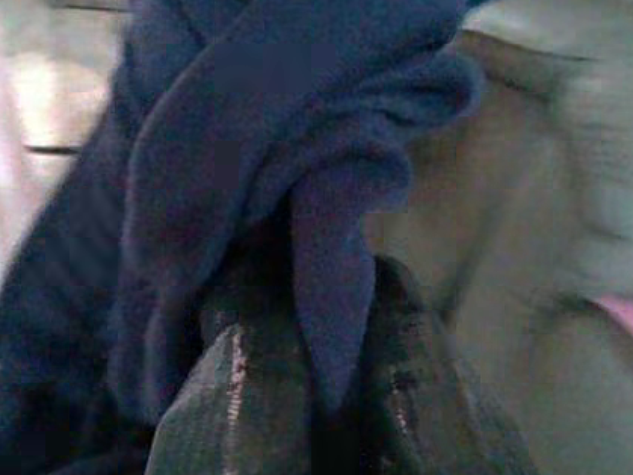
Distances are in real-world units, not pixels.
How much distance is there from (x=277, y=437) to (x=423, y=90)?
1.87 inches

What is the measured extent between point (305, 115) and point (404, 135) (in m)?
0.013

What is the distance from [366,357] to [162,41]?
5.7 cm

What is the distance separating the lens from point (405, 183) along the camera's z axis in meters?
0.075

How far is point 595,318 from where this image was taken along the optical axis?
2.070 feet

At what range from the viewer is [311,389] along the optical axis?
6.4cm

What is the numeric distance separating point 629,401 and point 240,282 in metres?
0.596

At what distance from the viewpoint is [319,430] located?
2.54 inches

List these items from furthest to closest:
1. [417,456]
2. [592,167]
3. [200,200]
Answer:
[592,167] → [200,200] → [417,456]

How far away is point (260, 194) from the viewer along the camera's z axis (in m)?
0.078

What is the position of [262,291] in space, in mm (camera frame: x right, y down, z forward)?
(-6, 6, 71)

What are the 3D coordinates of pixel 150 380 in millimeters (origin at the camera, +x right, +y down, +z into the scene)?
(-27, 23, 95)

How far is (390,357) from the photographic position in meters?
0.064

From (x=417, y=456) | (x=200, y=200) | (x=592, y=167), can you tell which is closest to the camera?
(x=417, y=456)

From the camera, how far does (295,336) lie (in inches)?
2.61

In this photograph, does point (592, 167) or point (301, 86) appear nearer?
point (301, 86)

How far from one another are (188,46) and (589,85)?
643 millimetres

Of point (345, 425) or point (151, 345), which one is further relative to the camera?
point (151, 345)

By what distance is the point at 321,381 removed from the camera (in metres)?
0.067

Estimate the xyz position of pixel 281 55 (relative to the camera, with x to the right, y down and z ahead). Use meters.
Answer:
(-0.004, -0.022, 0.074)

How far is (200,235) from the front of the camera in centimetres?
8.0

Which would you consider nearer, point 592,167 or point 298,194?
point 298,194
